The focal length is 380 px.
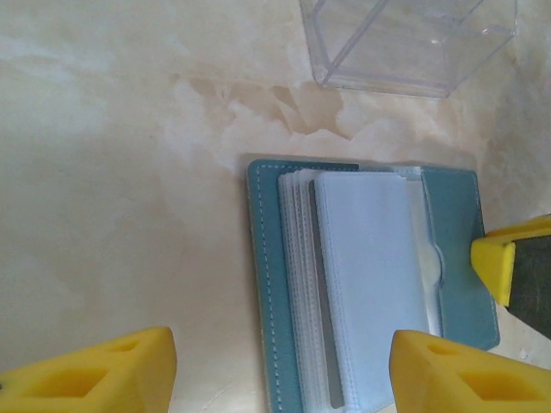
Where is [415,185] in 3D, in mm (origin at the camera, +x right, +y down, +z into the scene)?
(70, -10, 191)

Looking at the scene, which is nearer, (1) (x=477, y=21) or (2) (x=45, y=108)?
(2) (x=45, y=108)

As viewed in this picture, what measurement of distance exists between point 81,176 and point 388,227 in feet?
0.390

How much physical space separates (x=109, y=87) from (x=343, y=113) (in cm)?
10.5

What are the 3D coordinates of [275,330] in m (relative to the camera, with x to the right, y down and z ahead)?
(0.000, 0.046, 0.142)

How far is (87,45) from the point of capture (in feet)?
0.404

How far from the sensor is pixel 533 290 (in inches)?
6.91

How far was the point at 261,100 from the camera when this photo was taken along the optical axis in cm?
15.7

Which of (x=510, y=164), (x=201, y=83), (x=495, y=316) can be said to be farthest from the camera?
(x=510, y=164)

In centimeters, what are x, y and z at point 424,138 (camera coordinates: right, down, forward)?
(8.5, -3.9, 21.5)

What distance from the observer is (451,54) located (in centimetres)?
24.5

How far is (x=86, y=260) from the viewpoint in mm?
114

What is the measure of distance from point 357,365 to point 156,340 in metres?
0.090

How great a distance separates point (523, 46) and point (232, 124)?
0.292 metres

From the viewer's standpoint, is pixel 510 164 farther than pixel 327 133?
Yes

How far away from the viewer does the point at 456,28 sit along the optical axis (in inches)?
10.00

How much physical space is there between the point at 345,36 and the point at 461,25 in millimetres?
121

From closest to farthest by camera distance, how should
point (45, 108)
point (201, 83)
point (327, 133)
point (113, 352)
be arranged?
1. point (113, 352)
2. point (45, 108)
3. point (201, 83)
4. point (327, 133)

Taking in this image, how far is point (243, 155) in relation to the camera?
149mm

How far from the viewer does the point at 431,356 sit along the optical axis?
0.245 ft

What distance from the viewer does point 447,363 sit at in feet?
0.235

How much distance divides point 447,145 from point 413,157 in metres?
0.036
